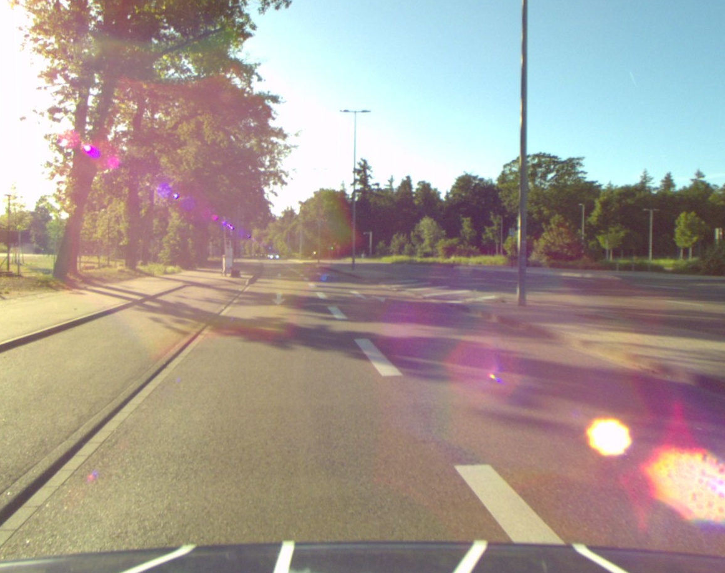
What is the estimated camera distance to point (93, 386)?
6785 millimetres

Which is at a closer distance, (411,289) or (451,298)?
(451,298)

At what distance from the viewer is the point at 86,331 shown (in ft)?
35.1

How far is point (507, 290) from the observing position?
72.7 feet

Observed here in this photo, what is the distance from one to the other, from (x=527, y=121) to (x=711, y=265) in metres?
25.6

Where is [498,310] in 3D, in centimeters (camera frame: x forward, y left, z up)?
(1433, -313, -54)

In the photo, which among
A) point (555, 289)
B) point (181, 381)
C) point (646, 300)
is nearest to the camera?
point (181, 381)

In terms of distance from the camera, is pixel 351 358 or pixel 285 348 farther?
pixel 285 348

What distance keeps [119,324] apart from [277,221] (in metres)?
53.1

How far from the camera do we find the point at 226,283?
87.6ft

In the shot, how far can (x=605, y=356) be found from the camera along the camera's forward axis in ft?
27.7

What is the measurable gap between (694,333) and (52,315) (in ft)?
42.8

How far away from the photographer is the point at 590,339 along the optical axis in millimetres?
9895

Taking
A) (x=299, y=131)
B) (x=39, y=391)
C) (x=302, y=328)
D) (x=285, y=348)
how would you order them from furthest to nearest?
1. (x=299, y=131)
2. (x=302, y=328)
3. (x=285, y=348)
4. (x=39, y=391)

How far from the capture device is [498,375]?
25.4 ft

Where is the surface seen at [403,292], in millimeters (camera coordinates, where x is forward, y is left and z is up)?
(21774, -1354, -175)

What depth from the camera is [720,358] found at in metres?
8.24

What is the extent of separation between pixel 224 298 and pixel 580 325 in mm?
11755

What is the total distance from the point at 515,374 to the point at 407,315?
6489mm

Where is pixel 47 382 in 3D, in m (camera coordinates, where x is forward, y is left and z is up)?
(6.78, 4.03, -1.22)

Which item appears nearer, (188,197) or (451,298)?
(451,298)

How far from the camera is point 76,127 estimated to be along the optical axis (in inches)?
763

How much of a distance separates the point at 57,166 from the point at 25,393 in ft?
62.1
